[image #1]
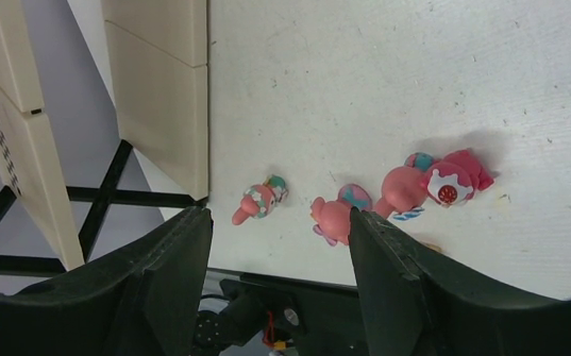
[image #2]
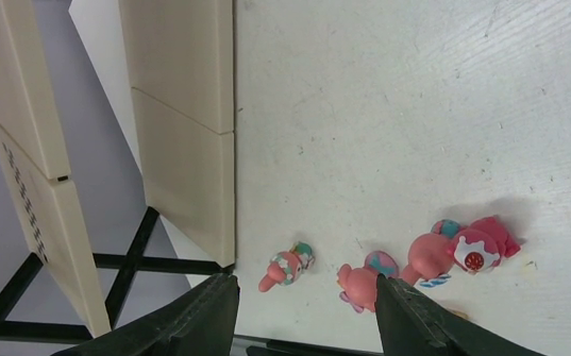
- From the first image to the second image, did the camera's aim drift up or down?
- up
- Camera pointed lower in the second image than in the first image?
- no
